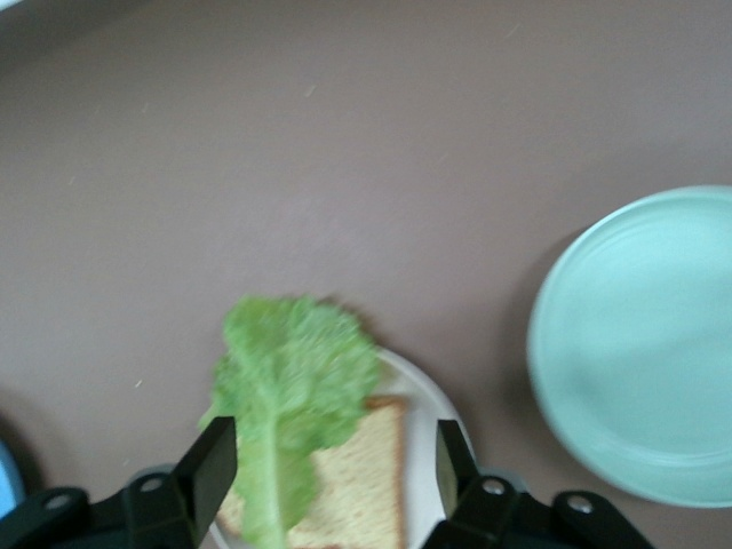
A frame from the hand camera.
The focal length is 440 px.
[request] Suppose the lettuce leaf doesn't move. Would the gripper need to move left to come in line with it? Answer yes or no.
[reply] yes
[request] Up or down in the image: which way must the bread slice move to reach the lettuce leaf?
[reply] up
